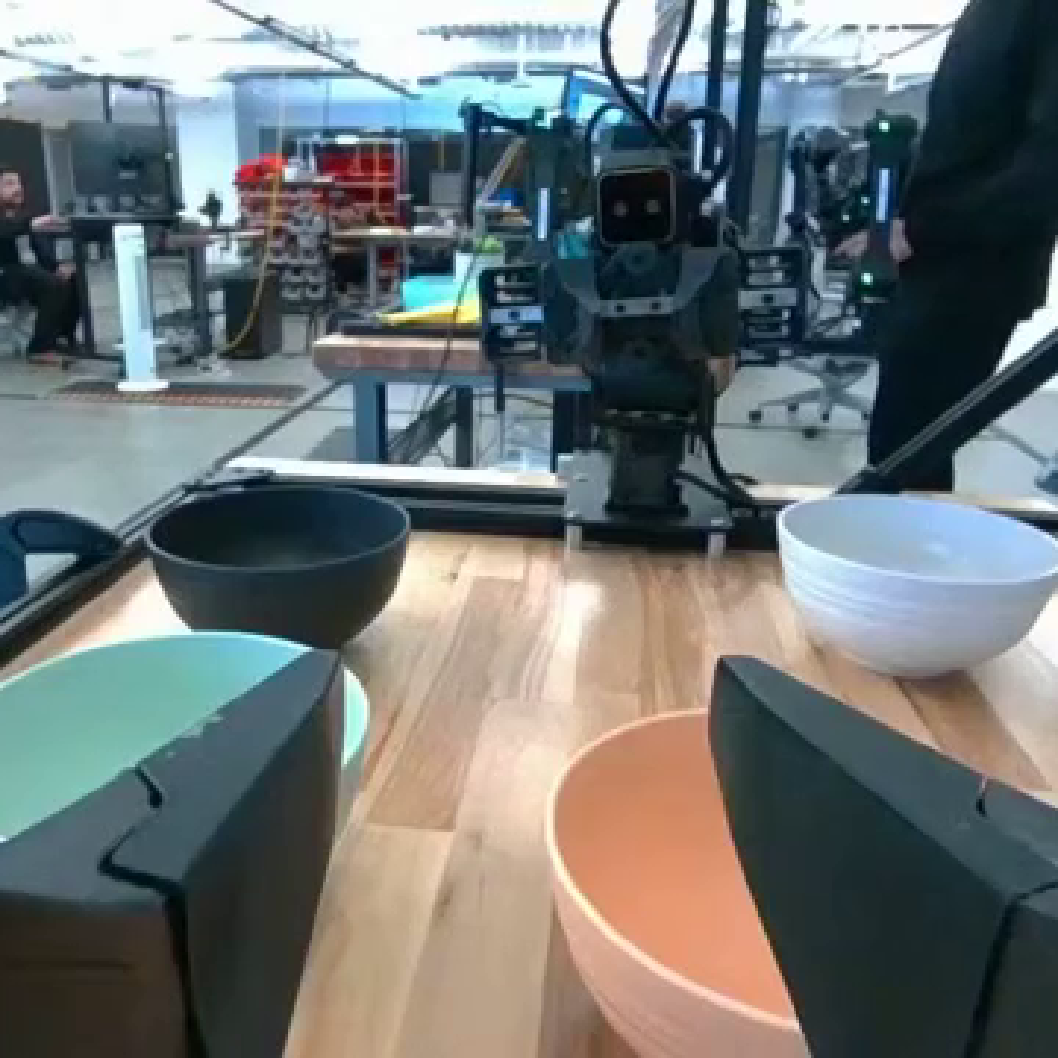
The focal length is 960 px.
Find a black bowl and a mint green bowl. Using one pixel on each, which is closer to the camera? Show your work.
Black bowl: at (292, 574), depth ≈ 48.4 cm
Mint green bowl: at (72, 721), depth ≈ 38.4 cm
Comparison: 38.4 < 48.4
Answer: mint green bowl
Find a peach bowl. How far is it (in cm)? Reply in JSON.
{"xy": [692, 900], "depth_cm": 33.4}
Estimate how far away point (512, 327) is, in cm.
61.4
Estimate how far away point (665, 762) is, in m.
0.341
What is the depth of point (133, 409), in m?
4.888
